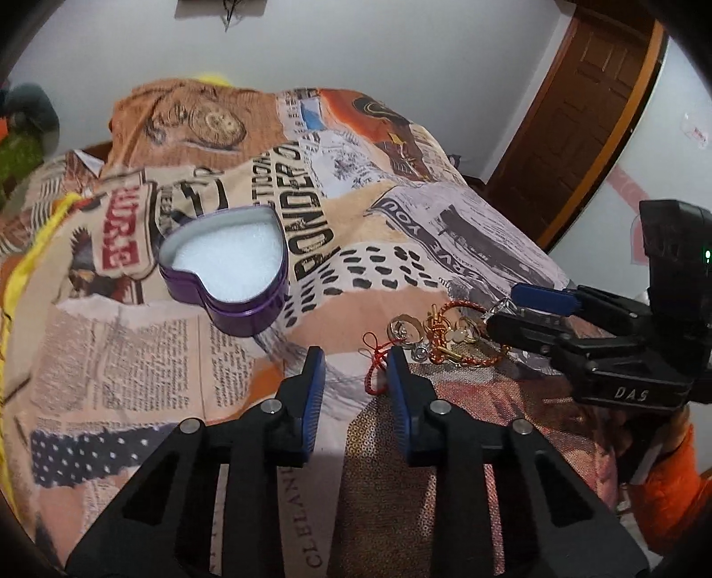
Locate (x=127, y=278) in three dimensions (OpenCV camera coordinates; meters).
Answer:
(-0.191, -0.007, 0.167)

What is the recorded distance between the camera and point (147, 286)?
0.572 ft

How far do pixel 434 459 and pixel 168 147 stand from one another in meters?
0.528

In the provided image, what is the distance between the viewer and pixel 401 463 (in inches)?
3.81

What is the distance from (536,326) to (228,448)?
0.503 ft

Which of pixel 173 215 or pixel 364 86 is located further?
pixel 364 86

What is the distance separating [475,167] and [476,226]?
2034mm

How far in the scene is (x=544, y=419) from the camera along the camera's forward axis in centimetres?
11.3

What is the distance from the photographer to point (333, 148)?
38.8 cm

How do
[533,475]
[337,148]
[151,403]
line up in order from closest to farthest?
1. [533,475]
2. [151,403]
3. [337,148]

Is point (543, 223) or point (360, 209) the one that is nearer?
point (360, 209)

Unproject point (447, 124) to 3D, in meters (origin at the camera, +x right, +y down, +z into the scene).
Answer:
(0.616, -1.097, 1.546)

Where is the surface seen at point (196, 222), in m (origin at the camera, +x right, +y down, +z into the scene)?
(-0.129, -0.052, 0.188)

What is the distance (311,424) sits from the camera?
0.079 m

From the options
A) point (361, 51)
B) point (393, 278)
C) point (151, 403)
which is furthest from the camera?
point (361, 51)

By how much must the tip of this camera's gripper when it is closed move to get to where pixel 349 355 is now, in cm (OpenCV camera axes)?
(-0.4, 0.1, 0.8)

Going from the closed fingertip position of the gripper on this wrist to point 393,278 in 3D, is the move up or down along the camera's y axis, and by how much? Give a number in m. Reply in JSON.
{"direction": "up", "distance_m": 0.040}

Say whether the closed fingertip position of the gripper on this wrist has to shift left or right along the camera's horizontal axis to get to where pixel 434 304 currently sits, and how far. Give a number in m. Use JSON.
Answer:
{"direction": "right", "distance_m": 0.052}

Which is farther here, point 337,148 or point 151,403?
point 337,148

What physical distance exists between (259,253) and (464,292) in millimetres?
154

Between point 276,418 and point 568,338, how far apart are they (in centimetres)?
13.9

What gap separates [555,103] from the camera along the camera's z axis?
1215mm

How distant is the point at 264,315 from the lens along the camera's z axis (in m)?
0.166

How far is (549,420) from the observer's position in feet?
0.366

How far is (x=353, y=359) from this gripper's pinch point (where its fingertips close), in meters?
0.007

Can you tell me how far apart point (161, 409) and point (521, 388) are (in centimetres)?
21.3

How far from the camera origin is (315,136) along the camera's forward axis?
1.284ft
